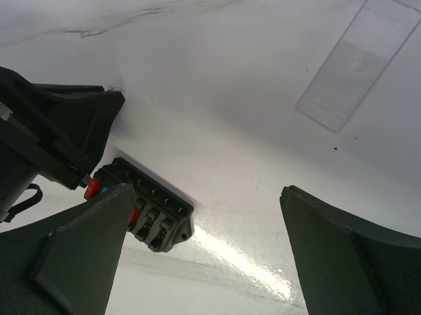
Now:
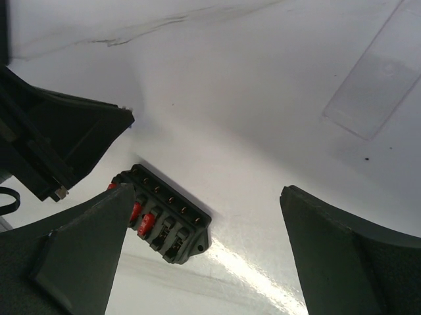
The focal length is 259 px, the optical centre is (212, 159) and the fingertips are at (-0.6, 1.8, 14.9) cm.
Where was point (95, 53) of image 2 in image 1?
[68, 44]
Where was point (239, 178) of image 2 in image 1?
[219, 168]
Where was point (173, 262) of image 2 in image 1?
[159, 251]
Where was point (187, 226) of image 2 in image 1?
[170, 217]
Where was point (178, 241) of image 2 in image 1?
[162, 231]
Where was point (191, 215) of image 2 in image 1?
[173, 206]
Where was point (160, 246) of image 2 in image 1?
[145, 237]
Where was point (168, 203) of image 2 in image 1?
[150, 195]
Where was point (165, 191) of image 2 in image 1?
[147, 184]
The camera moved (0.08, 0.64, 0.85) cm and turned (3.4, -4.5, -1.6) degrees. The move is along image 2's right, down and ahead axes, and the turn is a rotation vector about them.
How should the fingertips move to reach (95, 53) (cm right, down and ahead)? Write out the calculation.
Match in image 1: (68, 44)
Lens distortion: small
Without the rotation = (68, 44) rotated by (-3.4, 4.5, 1.6) degrees = (99, 62)
Shift in y = 62 - 53 = 9 px, too small to triangulate
Depth: about 28.2 cm
Right of the camera: about -12.8 cm
Down from the camera: about -11.7 cm
Offset = (right, down, depth) - fingertips = (-12.8, -11.7, 28.2) - (-0.6, 1.8, 14.9) = (-12.2, -13.5, 13.3) cm
Would closing now pinch that exact spot? no
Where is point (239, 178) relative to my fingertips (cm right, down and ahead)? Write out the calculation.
Match in image 1: (219, 168)
Lens distortion: small
Without the rotation = (219, 168) rotated by (-3.4, 4.5, 1.6) degrees = (239, 184)
Shift in y = 184 - 178 = 6 px, too small to triangulate
Depth: about 22.2 cm
Right of the camera = (x - centre x) * depth / focal length = (239 - 212) * 22.2 / 259 = 2.3 cm
Down from the camera = (y - centre y) * depth / focal length = (178 - 159) * 22.2 / 259 = 1.6 cm
Offset = (right, down, depth) - fingertips = (2.3, 1.6, 22.2) - (-0.6, 1.8, 14.9) = (2.9, -0.2, 7.3) cm
Would closing now pinch that exact spot? no
